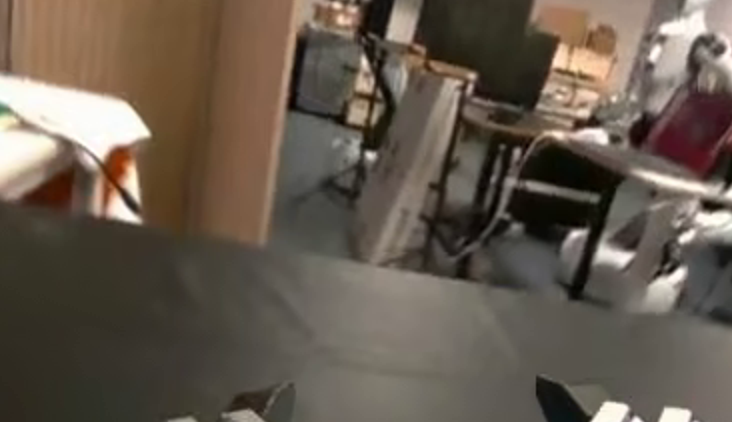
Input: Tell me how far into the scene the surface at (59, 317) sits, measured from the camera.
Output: That's 0.44 meters.
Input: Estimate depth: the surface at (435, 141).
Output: 2.49 meters or so.
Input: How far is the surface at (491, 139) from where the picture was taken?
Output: The camera is 2.26 meters from the surface at (491, 139).
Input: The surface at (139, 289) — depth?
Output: Close to 0.50 meters.
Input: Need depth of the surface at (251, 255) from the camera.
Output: Looks like 0.60 meters.
